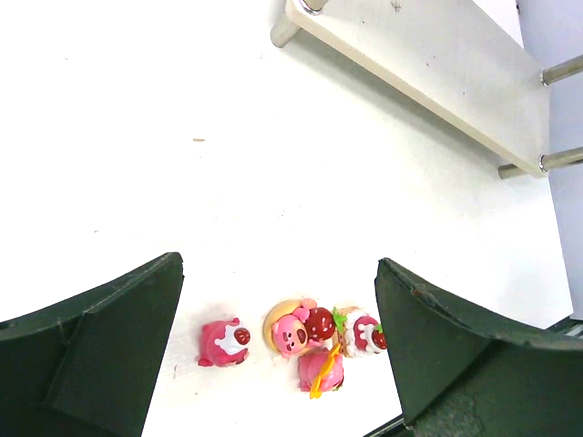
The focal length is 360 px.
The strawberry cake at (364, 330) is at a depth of 37 centimeters.
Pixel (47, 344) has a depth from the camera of 7 centimeters.
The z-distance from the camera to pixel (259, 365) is 35 centimeters.
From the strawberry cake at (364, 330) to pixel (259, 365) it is 11 centimeters.
